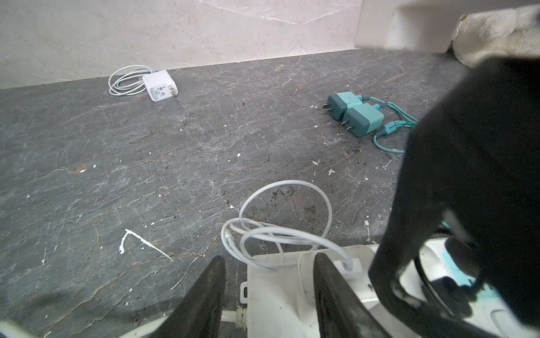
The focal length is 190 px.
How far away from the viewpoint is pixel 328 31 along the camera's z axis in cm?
50.3

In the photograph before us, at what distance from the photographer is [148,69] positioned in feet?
1.468

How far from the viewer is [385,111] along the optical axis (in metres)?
0.344

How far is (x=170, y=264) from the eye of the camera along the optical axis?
188 mm

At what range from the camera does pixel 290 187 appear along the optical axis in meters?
0.243

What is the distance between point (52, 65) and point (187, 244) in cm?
52.7

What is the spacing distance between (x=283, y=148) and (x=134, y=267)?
0.217 metres

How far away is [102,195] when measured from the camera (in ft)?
0.779

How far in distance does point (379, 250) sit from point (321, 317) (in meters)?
0.034

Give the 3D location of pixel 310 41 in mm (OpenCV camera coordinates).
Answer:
(108, -299, 510)

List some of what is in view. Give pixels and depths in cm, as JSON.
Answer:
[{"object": "desk", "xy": [146, 160], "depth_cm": 27.2}]

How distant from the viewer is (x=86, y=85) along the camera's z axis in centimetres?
40.4

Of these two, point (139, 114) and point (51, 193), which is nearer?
point (51, 193)

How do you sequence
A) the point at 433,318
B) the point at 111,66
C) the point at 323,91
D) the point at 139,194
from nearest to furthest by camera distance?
1. the point at 433,318
2. the point at 139,194
3. the point at 323,91
4. the point at 111,66

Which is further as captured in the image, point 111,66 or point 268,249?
point 111,66

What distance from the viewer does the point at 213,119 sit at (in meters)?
0.330

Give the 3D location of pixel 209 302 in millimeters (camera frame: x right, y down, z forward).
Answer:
(-25, 54, 77)

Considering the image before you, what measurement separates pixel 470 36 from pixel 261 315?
0.645m
